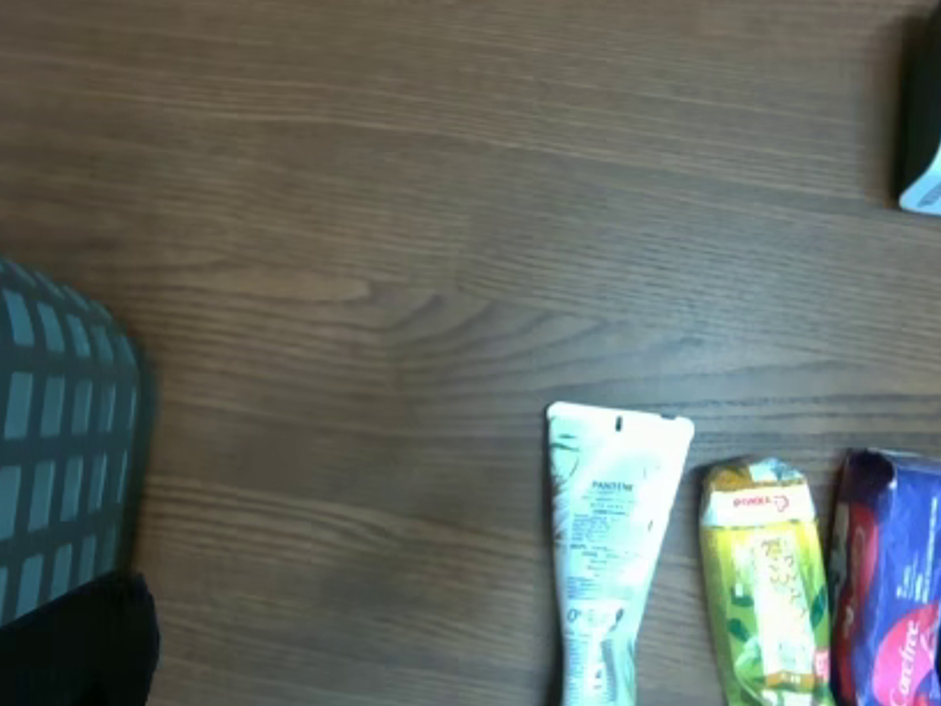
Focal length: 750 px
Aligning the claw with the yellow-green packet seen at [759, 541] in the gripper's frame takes 11 centimetres to the right and 17 centimetres down.
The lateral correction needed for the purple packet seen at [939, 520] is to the right.
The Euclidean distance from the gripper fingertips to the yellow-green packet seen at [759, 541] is 30 centimetres.
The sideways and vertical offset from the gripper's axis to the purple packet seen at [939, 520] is 19 centimetres to the right and 15 centimetres down.
